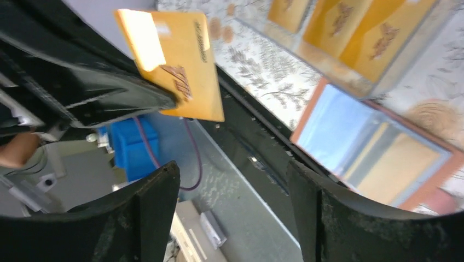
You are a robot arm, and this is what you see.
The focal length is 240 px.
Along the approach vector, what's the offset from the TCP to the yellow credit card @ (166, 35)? about 4.4 centimetres
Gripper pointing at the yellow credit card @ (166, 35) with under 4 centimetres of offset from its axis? no
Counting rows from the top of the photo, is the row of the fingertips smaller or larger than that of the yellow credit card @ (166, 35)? larger
